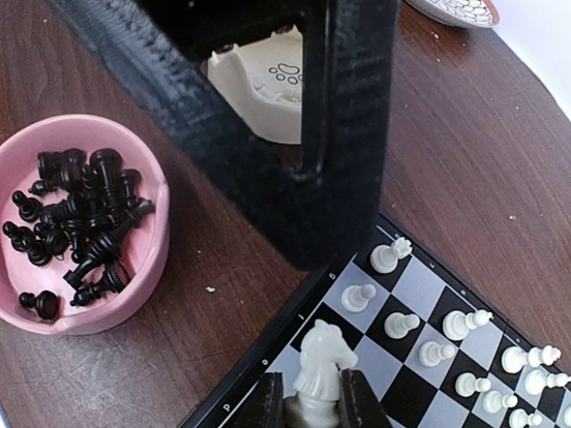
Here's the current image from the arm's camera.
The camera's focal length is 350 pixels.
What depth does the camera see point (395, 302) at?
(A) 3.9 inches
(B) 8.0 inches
B
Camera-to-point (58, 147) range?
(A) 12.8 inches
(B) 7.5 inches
B
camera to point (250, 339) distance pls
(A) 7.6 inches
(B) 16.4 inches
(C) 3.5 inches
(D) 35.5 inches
A
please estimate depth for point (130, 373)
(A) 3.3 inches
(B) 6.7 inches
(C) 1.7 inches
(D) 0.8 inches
B
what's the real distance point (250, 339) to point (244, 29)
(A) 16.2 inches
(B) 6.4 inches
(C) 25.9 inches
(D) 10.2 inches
B
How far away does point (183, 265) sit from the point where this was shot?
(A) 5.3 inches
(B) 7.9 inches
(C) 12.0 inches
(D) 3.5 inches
B
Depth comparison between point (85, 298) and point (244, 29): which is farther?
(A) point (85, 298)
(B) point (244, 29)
A
